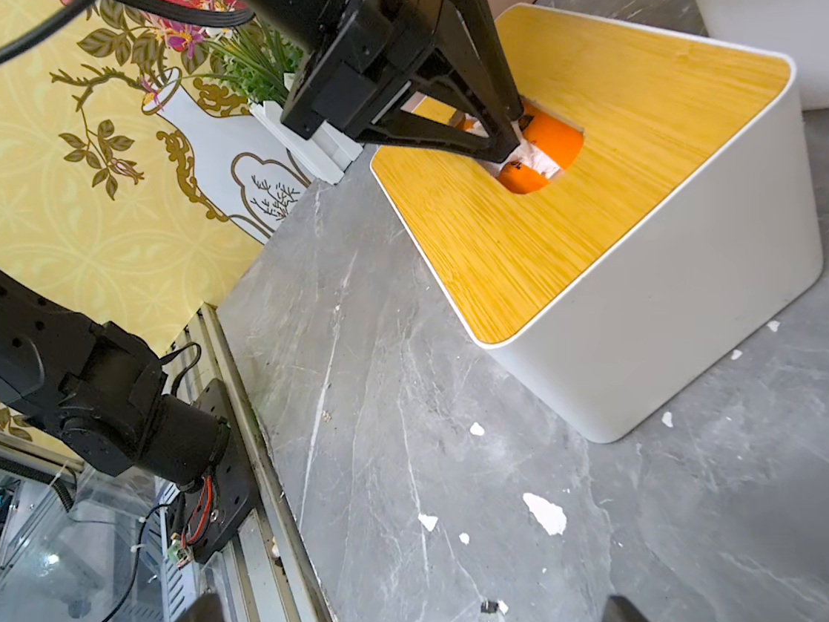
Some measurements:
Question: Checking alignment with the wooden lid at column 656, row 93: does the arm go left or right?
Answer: I'm going with right.

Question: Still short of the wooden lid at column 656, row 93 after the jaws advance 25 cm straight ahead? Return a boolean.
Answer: False

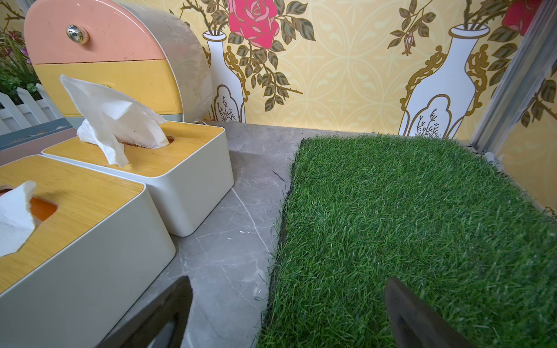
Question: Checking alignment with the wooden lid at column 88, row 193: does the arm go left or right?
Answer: I'm going with left.

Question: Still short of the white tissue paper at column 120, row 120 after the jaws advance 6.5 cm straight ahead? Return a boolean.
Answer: True

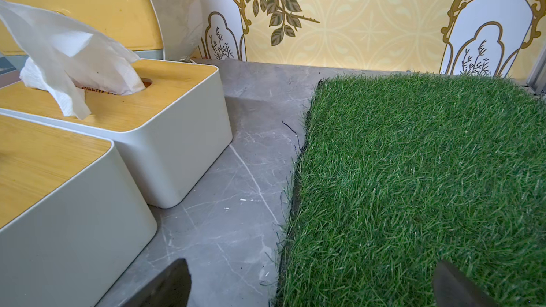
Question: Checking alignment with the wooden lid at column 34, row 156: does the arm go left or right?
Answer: I'm going with left.

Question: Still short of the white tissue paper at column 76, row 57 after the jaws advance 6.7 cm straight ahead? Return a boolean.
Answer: True

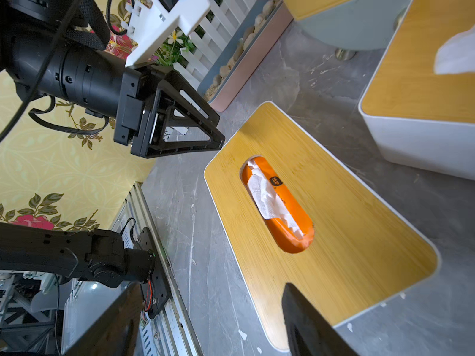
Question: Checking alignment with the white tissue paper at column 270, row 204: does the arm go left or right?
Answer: I'm going with right.

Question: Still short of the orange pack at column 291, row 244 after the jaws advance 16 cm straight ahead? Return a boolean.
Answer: False

